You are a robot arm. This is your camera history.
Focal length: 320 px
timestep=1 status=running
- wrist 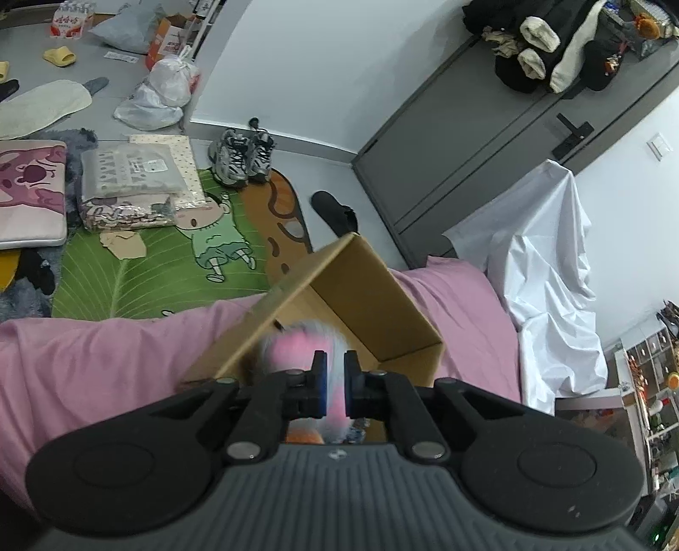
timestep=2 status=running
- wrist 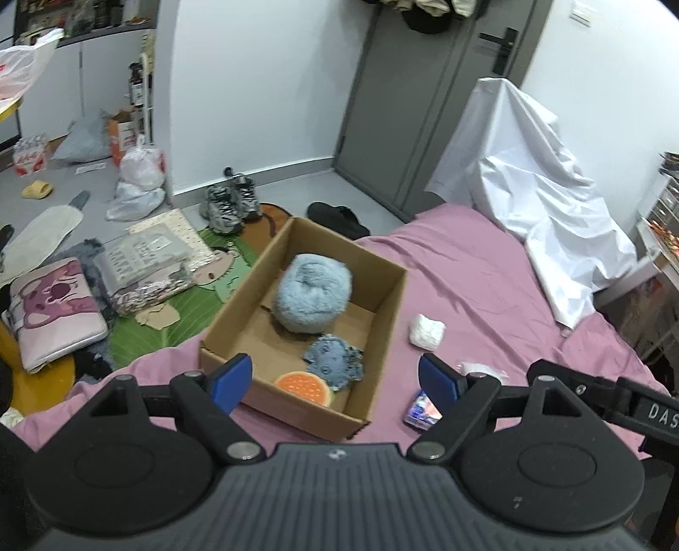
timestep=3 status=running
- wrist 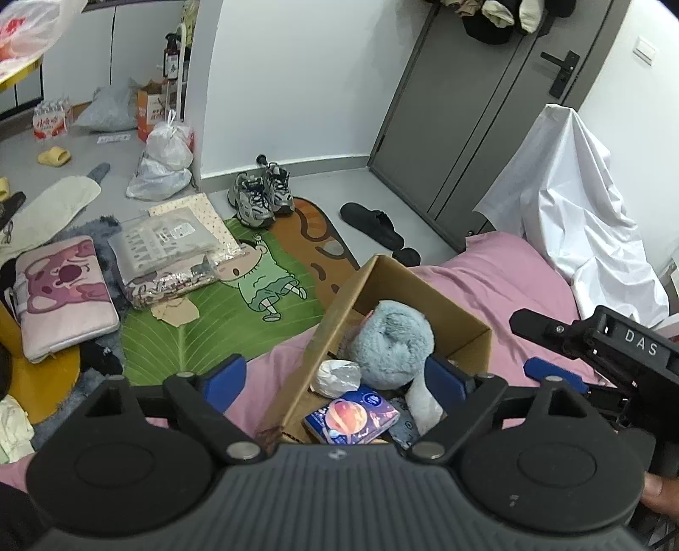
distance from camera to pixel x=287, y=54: 860 millimetres.
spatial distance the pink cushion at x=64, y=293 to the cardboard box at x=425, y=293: 823 millimetres.
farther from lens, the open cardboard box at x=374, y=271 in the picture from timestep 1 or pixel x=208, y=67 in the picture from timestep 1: Pixel x=208, y=67 in the picture from timestep 1.
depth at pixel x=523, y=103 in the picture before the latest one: 619 millimetres.
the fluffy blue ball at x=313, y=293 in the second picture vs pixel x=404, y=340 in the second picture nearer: The fluffy blue ball at x=313, y=293 in the second picture.
